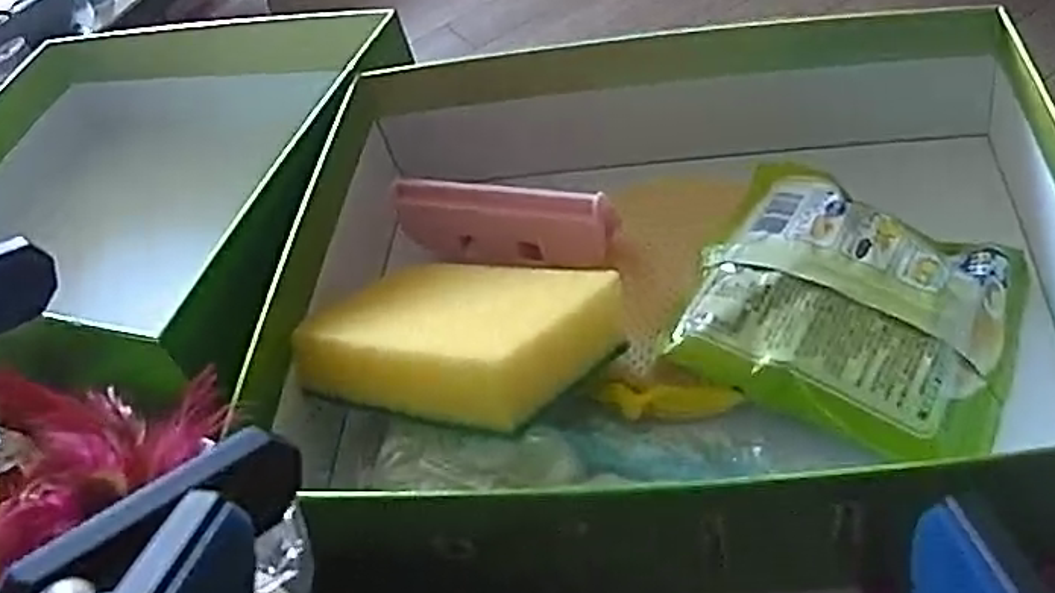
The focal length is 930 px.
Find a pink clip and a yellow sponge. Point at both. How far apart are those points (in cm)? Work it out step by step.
Pink clip: at (468, 223), depth ≈ 36.2 cm
Yellow sponge: at (450, 340), depth ≈ 27.6 cm
Gap across the image ≈ 3.8 cm
Depth gap = 36.2 - 27.6 = 8.6 cm
Distance = √(gap across the image² + depth gap²) = √(3.8² + 8.6²) = 9.4 cm
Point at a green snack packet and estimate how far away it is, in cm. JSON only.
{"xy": [829, 313], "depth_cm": 29.9}
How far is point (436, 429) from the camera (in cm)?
28.9
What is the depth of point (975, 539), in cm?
10.3
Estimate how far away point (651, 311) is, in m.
0.334
